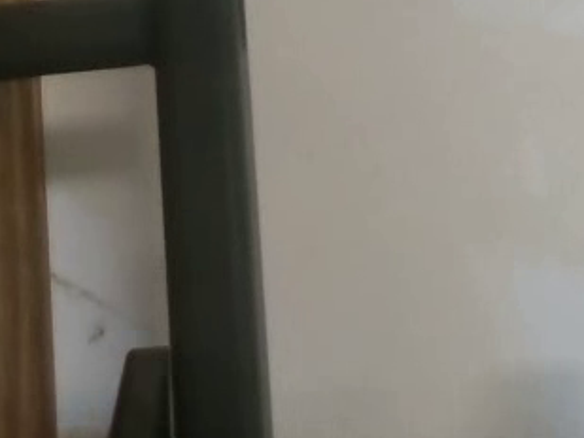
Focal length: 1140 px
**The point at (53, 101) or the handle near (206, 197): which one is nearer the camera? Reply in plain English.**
Of the point at (53, 101) and the handle near (206, 197), nearest the camera position is the handle near (206, 197).

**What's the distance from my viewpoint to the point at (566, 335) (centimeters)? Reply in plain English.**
The z-distance from the camera to the point at (566, 335) is 24.4 cm.

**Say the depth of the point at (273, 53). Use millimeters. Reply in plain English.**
The depth of the point at (273, 53) is 256 mm.

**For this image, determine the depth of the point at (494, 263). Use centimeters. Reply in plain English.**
Seen from the camera, the point at (494, 263) lies at a depth of 24.7 cm.

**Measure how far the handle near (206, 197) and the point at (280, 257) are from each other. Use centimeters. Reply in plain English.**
Measured in 3D, the distance from the handle near (206, 197) to the point at (280, 257) is 7.4 cm.

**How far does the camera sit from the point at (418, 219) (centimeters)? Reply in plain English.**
The point at (418, 219) lies at roughly 24.9 cm from the camera.

